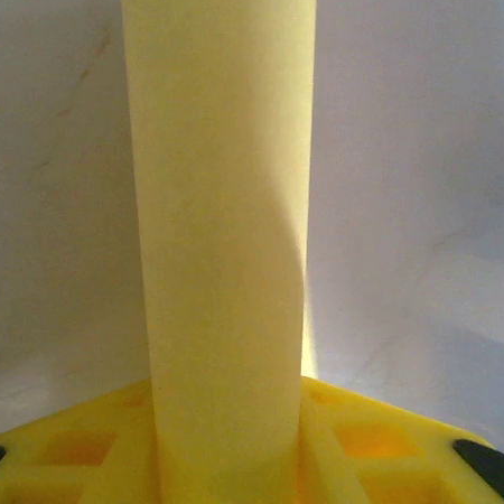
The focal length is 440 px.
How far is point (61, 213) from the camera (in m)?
0.10
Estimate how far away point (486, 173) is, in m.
0.21
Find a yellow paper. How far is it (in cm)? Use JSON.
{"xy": [221, 38], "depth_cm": 4.3}
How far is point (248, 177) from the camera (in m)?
0.05
